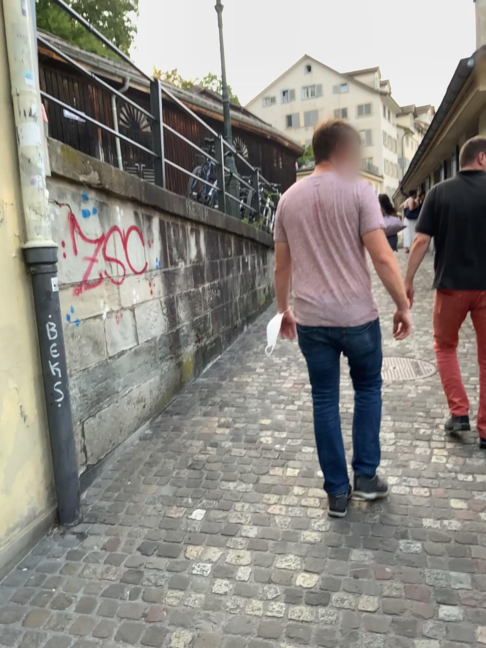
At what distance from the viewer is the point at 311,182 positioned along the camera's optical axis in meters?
2.49

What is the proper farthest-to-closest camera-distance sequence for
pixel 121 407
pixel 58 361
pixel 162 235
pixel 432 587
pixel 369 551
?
pixel 162 235 → pixel 121 407 → pixel 58 361 → pixel 369 551 → pixel 432 587

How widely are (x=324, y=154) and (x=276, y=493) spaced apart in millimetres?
1736

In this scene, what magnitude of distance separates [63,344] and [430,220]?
2.17 metres

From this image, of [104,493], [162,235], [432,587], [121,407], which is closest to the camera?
[432,587]

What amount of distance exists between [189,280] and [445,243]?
7.96 ft

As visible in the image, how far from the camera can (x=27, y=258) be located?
8.19 feet

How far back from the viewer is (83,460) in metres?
3.03

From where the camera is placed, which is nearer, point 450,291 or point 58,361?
point 58,361

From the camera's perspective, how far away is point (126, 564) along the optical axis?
7.73 feet

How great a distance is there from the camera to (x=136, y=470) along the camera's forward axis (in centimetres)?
321

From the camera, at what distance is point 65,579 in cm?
229

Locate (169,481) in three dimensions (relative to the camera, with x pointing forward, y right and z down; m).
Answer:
(3.07, -0.42, 0.90)

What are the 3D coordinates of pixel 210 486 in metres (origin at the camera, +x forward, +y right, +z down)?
(2.99, -0.19, 0.90)

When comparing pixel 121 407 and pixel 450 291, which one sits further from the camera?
pixel 121 407

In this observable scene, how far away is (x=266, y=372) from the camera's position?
4953 millimetres

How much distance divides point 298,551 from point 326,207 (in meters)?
1.53

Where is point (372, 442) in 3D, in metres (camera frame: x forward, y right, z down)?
(2.61, 0.61, 0.58)

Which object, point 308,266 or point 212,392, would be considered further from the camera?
point 212,392

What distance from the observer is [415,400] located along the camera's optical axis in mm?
4078

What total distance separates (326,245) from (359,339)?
46 centimetres

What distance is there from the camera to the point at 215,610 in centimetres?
206

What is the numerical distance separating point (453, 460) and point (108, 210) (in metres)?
2.55
